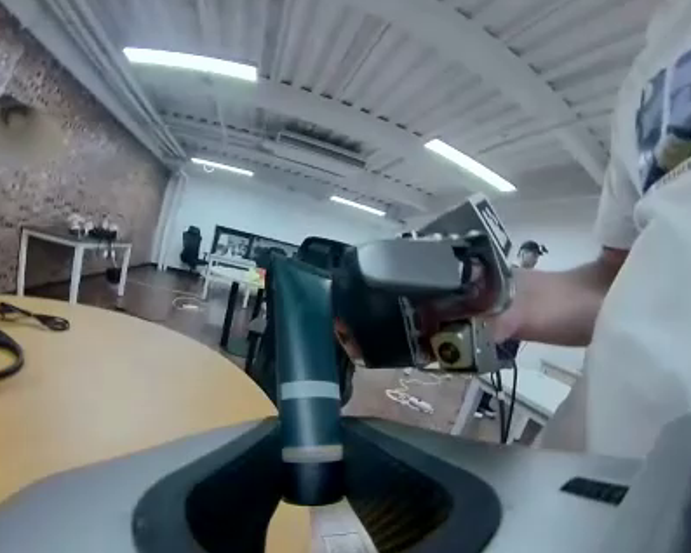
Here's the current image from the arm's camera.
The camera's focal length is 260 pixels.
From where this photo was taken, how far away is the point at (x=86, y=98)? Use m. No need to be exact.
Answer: 1.82 m
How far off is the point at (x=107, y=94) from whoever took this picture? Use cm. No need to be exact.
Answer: 209 cm
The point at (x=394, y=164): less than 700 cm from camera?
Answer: yes
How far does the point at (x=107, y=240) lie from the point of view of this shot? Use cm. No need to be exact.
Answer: 218 cm
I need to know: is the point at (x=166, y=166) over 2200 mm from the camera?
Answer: yes
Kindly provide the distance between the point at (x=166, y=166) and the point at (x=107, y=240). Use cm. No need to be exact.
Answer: 327 cm
